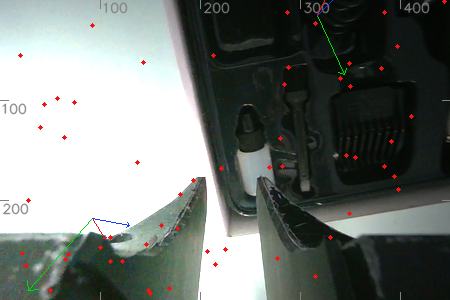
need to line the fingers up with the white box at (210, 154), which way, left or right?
left
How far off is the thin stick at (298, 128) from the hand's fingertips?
2.3 inches
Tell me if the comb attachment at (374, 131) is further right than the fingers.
yes
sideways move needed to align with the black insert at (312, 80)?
1.8 inches right
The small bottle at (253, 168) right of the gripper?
yes
